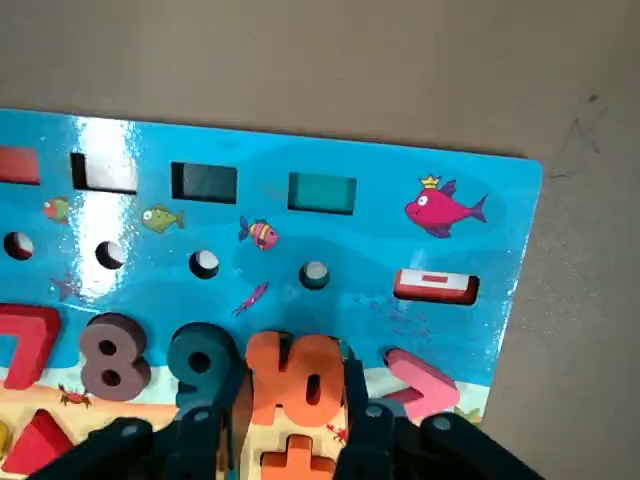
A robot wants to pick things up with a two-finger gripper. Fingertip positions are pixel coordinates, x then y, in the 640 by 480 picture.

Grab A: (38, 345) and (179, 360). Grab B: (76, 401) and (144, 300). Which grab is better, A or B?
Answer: B

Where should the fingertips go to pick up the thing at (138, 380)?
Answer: [[78, 422], [163, 288]]

